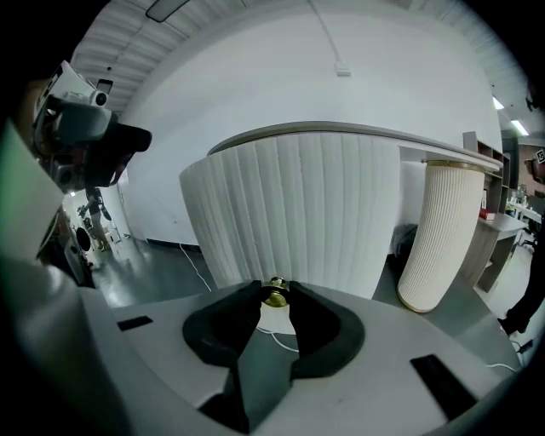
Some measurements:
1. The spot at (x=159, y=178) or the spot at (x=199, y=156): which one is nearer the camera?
spot at (x=199, y=156)
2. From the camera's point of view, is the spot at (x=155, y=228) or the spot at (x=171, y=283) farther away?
spot at (x=155, y=228)
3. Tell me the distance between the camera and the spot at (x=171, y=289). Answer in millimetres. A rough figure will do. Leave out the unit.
1097
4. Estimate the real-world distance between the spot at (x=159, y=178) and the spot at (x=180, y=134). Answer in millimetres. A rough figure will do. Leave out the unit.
775
